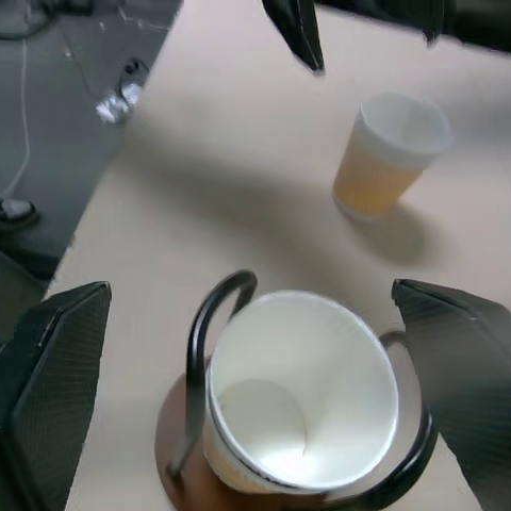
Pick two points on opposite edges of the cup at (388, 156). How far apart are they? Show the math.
True size ≈ 6.5 cm
Edges: (354, 125), (414, 181)
Size in pixels = √((414 − 354)² + (181 − 125)²) = 82 px
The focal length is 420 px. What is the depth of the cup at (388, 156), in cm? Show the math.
Depth = focal length × true size ÷ size in pixels = 420 × 6.5 ÷ 82 = 33.3 cm
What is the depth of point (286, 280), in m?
0.32
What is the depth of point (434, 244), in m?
0.36
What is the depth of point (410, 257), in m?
0.35
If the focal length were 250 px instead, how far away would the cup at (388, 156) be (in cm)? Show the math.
Depth = focal length × true size ÷ size in pixels = 250 × 6.5 ÷ 82 = 19.8 cm
